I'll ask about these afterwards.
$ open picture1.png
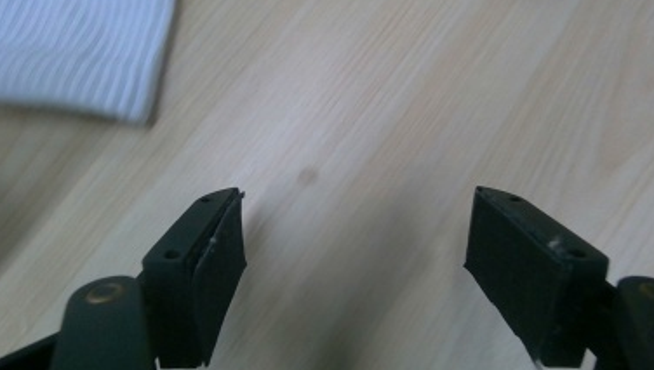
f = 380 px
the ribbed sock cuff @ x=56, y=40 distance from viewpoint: 0.12 m
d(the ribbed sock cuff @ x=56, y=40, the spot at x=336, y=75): 0.09 m
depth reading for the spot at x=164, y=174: 0.12 m
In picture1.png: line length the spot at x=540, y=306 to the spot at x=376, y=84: 0.09 m
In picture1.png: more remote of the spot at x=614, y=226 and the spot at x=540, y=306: The spot at x=614, y=226
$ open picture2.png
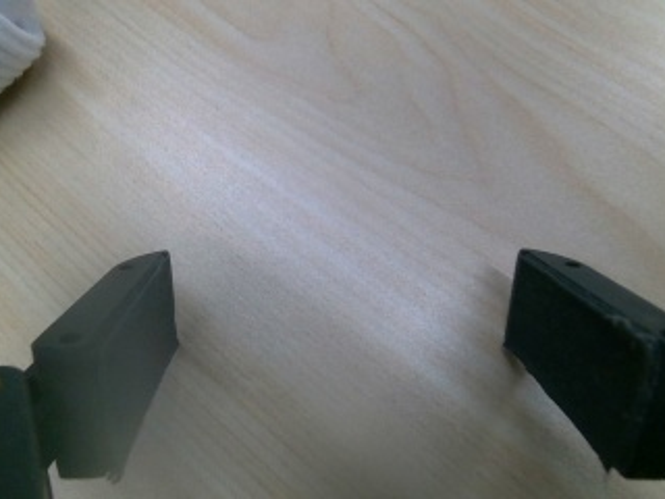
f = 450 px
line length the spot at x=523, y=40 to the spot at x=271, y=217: 0.08 m
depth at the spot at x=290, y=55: 0.12 m
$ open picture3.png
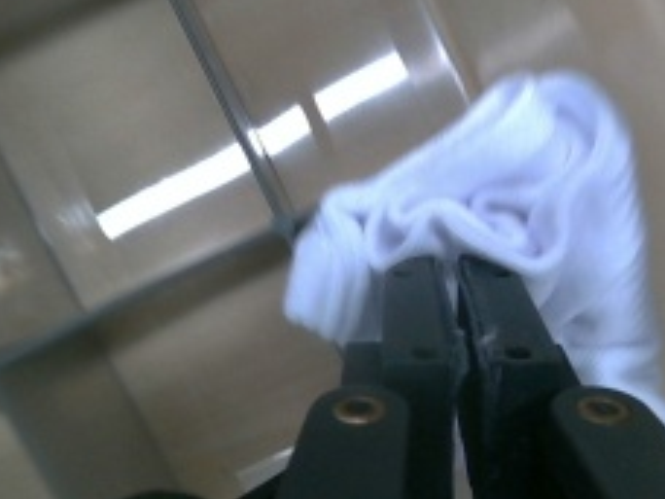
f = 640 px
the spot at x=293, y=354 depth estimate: 0.17 m
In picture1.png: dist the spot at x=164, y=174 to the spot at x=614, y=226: 0.15 m
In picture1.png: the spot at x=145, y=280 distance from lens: 0.06 m
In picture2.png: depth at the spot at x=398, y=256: 0.11 m
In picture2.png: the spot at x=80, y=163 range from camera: 0.11 m
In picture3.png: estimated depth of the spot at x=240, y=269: 0.16 m
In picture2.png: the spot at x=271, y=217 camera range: 0.11 m
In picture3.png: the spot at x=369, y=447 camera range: 0.06 m
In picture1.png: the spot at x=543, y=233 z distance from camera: 0.07 m
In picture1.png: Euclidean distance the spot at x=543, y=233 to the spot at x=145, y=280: 0.07 m
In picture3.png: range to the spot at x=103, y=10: 0.16 m
